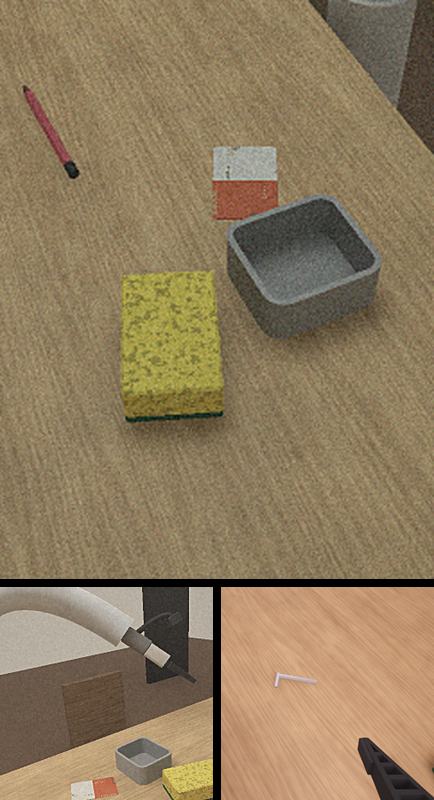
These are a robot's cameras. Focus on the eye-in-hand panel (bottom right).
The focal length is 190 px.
The approach depth from the fingertips to the hex key located at <292, 678> is about 17.9 centimeters.
